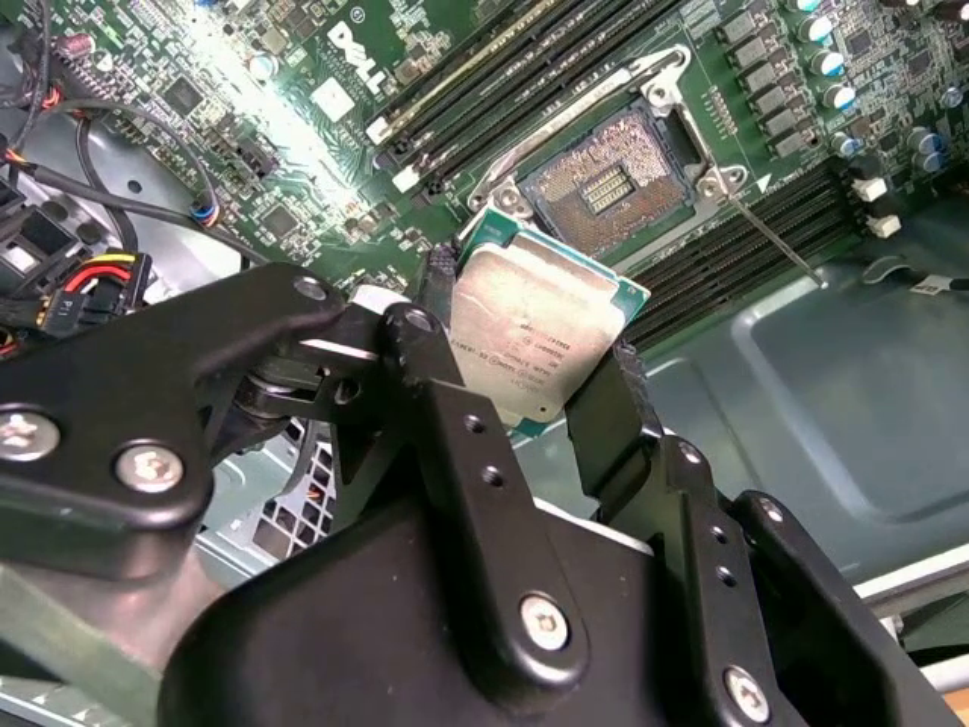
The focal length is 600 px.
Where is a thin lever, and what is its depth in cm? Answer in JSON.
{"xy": [778, 241], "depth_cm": 26.2}
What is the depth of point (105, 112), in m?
0.230
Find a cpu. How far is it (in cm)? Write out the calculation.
Pixel: (533, 340)
Edges: (453, 288), (594, 365)
Size in the image = √((594 - 453)² + (365 - 288)²) = 161 px
True size ≈ 4.2 cm
Depth = focal length × true size / size in the image = 600 × 4.2 / 161 = 15.7 cm
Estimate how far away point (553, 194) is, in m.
0.251
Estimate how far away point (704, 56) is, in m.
0.225
